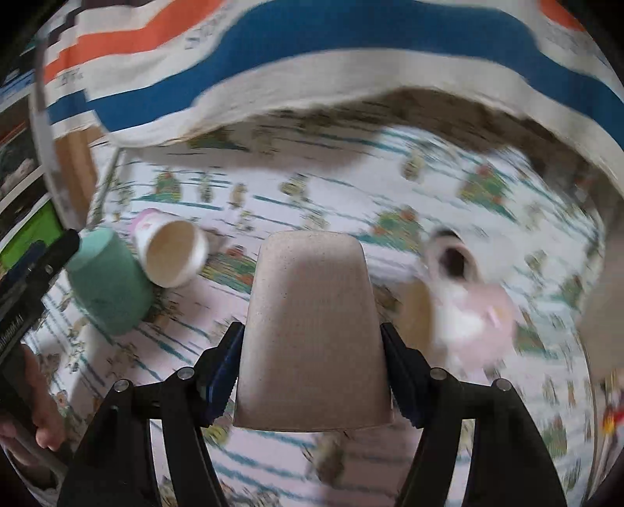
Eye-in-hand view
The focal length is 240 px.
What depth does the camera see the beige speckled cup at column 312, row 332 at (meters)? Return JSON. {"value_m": 0.09}
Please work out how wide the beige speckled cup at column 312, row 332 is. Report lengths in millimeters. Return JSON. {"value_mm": 57}
